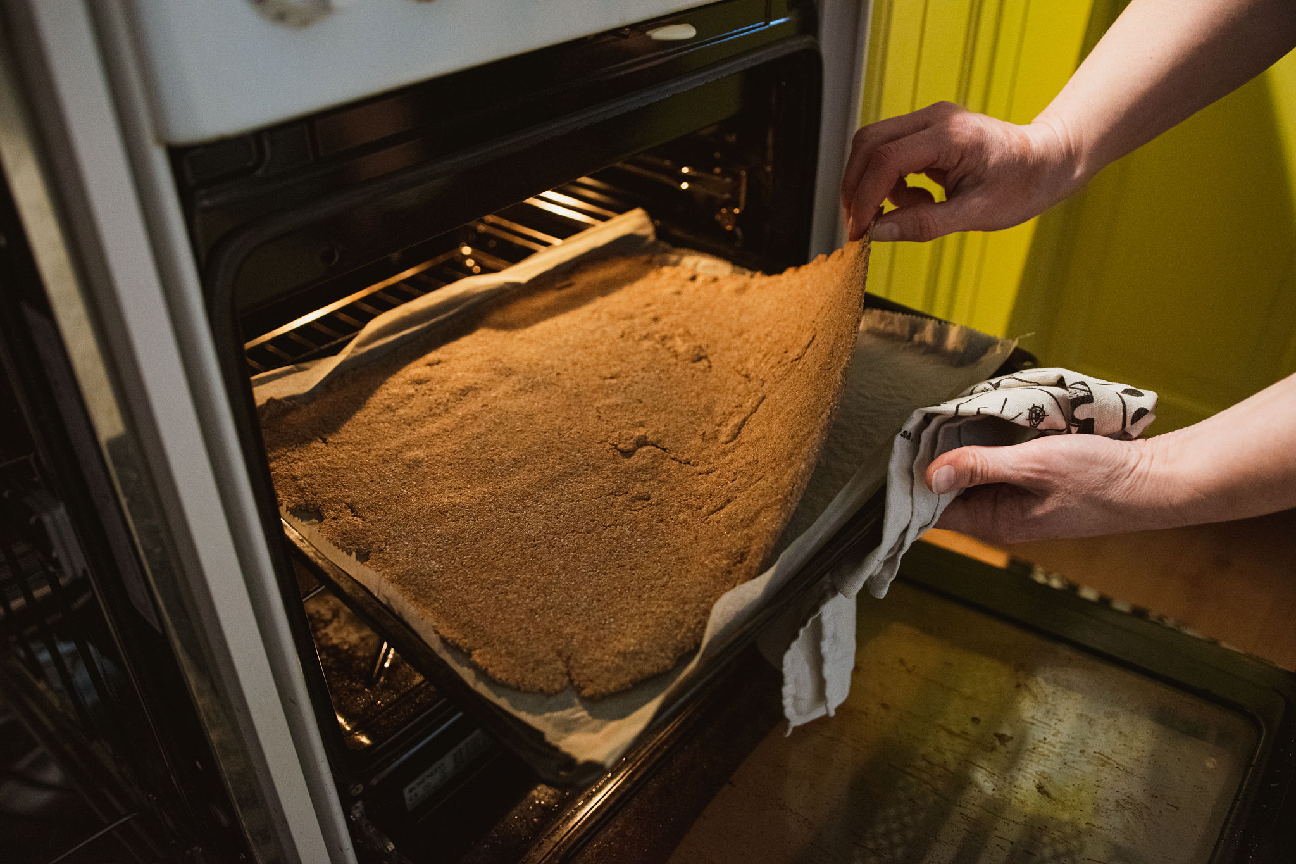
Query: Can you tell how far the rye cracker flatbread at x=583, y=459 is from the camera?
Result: 67.5 cm from the camera.
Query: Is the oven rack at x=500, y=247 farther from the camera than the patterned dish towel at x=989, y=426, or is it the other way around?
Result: That's the oven rack.
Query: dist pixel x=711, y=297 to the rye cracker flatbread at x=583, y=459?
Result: That's roughly 19.2 cm.
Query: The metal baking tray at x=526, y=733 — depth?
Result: It's roughly 52.1 cm from the lens.
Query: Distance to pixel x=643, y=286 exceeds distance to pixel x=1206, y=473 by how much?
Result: That's about 24.3 cm.
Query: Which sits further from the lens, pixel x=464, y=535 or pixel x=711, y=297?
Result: Farther: pixel x=711, y=297
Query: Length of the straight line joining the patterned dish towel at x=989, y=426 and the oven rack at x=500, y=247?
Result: Around 44.3 cm, point to point.
